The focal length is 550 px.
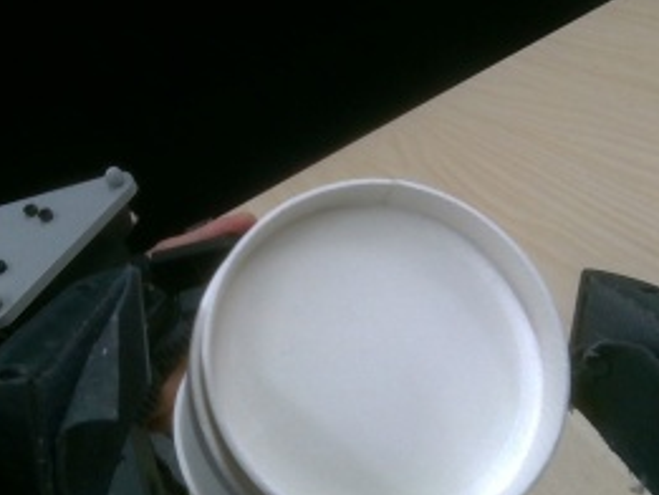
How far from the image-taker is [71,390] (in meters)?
0.066

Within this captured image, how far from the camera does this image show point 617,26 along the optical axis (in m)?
0.516

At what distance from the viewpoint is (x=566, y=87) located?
0.470 meters

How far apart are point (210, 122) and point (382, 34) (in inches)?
8.72

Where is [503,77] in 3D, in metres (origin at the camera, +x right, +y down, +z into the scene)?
(0.161, -0.158, 0.518)

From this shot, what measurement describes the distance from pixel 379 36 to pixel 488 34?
15.3cm

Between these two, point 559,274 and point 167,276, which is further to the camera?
point 559,274

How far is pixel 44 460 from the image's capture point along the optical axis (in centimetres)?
5.9

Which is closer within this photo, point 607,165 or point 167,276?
point 167,276

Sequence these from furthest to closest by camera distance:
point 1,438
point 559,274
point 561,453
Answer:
point 559,274 > point 561,453 > point 1,438

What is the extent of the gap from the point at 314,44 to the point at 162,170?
217mm

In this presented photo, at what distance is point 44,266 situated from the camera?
0.498ft

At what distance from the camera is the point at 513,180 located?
1.320 ft

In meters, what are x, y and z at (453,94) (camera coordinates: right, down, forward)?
(0.116, -0.143, 0.523)

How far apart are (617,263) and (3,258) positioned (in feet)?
0.999

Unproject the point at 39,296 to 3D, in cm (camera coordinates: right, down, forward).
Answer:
(-8.6, 1.5, 15.7)

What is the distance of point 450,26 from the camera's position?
2.187ft

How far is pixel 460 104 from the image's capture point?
1.658 ft

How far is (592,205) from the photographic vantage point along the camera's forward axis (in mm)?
357

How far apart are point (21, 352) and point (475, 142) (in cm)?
42.9

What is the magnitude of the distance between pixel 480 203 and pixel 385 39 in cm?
32.3

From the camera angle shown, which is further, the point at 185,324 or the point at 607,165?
the point at 607,165

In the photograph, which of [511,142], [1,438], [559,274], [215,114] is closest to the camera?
[1,438]
